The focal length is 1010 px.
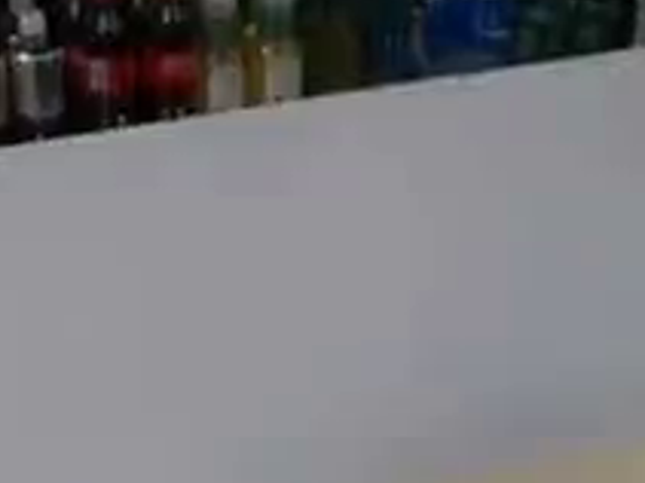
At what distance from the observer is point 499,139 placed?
423 millimetres

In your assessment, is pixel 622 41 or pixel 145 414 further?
pixel 622 41

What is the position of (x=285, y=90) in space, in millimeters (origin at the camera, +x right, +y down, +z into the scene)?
(-50, -182, 1270)

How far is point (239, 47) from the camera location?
1.242 m

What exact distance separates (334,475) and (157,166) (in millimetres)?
174

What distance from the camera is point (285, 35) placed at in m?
1.252

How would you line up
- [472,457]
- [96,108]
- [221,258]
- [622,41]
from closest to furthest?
[472,457], [221,258], [96,108], [622,41]

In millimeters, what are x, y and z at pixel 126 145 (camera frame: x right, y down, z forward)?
(-80, -39, 409)

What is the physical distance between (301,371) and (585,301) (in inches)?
3.68

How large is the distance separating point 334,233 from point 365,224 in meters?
0.013

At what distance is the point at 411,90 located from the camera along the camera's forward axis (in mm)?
459

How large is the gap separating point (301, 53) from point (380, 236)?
3.106ft

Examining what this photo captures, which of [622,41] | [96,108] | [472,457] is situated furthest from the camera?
[622,41]

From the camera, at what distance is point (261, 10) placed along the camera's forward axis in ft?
4.035

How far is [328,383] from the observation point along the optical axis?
0.293 m

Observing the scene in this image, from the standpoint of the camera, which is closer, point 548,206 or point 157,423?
point 157,423

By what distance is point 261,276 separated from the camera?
0.336 m

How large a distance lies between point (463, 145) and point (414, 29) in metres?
0.880

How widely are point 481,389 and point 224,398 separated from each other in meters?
0.071

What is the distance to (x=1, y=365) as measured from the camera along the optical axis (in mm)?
289

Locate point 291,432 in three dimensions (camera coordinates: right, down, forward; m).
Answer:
(-0.009, 0.051, 0.275)

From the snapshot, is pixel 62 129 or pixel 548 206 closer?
pixel 548 206

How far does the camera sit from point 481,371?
302 mm
